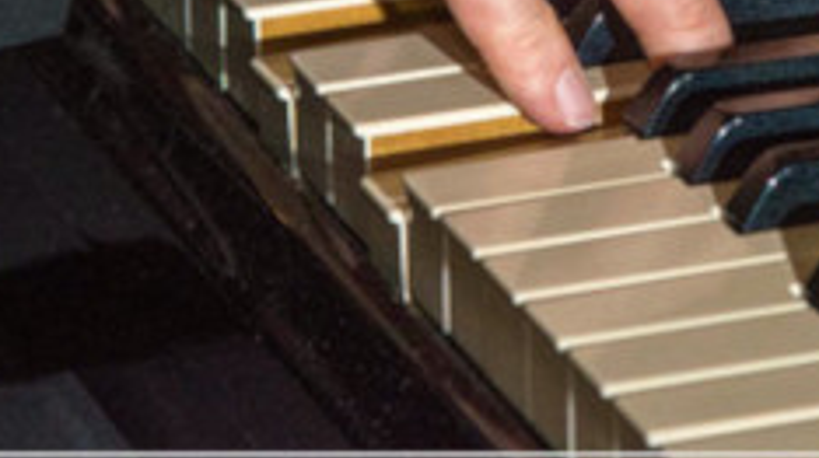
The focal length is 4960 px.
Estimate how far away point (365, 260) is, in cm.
81.9
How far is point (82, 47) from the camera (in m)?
0.924
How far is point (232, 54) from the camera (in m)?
0.869
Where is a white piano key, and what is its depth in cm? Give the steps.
Location: (579, 274)
Edges: (449, 326), (775, 246)
Size in pixels = sqrt((775 - 449)^2 + (326 - 246)^2) = 336 px
Real size ≈ 5.3 cm
Distance = focal length * real size / size in pixels = 4960 * 5.3 / 336 = 78.2 cm
